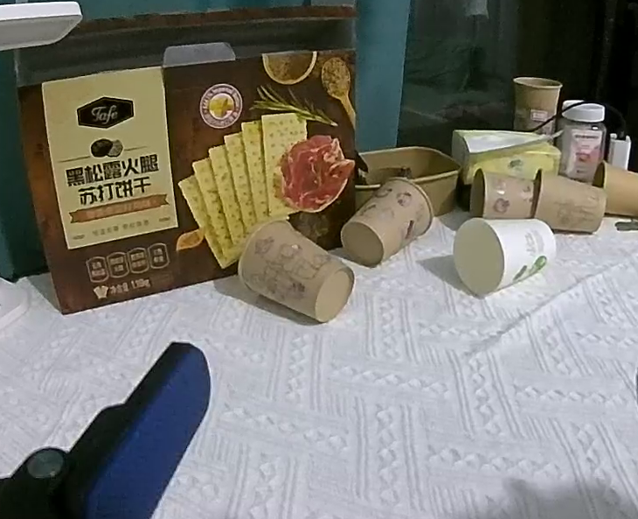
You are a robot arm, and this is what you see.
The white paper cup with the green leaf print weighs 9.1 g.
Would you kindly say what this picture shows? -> The picture shows a surface covered with a white cloth, holding a brown cracker box, scattered paper cups and a few other items, with part of a gripper in the lower left.
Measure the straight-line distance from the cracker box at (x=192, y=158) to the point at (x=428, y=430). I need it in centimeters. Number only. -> 30.7
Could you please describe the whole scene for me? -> A brown box with pictures of crackers stands on a textured white cloth, with several paper cups lying on their sides nearby. Farther back are a tan container, a tissue-like pack, a white-lidded bottle and more paper cups. A black and blue gripper part reaches in from the lower left.
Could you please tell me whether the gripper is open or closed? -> Only one finger of the gripper is clearly visible, so I can't say for certain whether it is open or closed.
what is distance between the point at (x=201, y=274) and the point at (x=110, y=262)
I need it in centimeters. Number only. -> 9.4
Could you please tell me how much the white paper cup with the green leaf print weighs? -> The white paper cup weighs 9.1 g.
